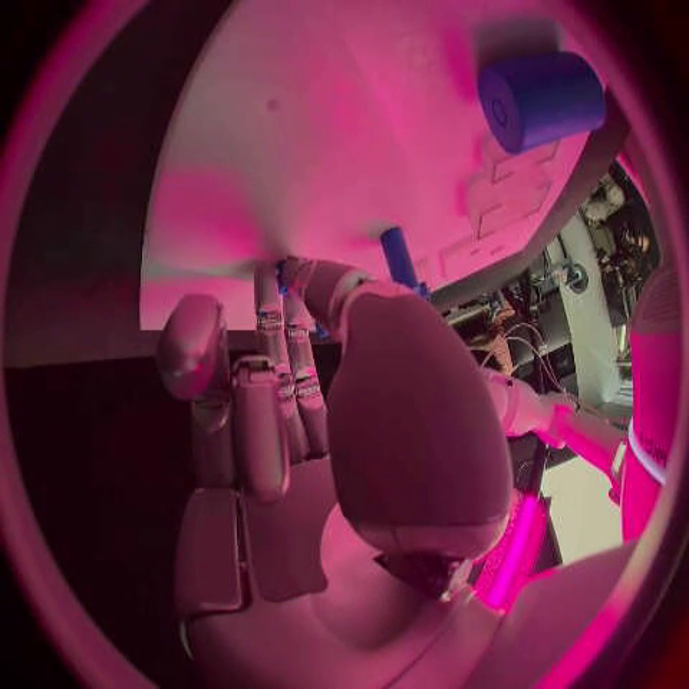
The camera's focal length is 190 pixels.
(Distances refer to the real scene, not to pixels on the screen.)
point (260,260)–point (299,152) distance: 2.6 inches
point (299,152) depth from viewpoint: 2.4 inches
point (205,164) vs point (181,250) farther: point (181,250)
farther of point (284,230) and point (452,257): point (452,257)
